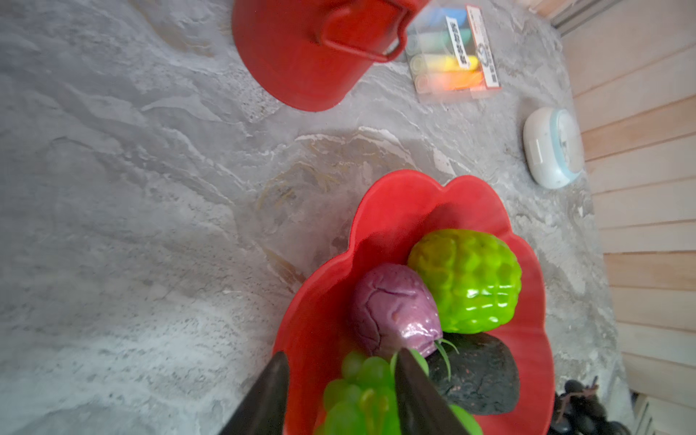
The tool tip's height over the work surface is 7.2 centimeters.
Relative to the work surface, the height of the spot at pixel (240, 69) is 0.0 centimeters.
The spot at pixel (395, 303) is 5.2 centimeters above the work surface.
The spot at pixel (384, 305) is 4.9 centimeters above the work surface.
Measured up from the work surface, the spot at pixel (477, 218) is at 3.8 centimeters.
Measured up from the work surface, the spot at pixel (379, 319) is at 4.7 centimeters.
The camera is 15.9 centimeters above the work surface.
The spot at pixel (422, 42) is 1.6 centimeters above the work surface.
